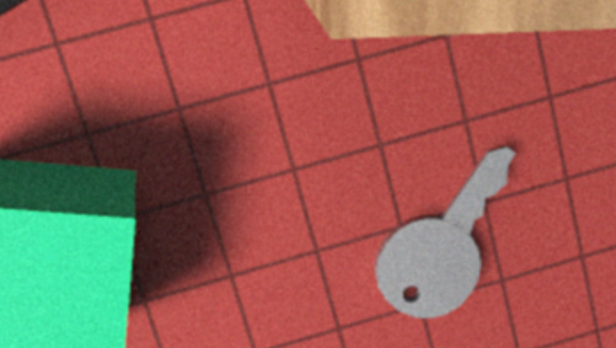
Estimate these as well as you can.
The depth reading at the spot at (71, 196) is 26 cm.
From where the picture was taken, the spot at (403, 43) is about 28 cm away.
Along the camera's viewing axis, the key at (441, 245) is 29 cm out.
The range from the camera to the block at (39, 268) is 26 cm.
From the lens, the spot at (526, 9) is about 20 cm away.
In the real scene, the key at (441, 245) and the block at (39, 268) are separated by 9 cm, point to point.
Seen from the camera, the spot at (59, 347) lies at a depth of 26 cm.
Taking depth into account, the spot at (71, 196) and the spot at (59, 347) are 3 cm apart.
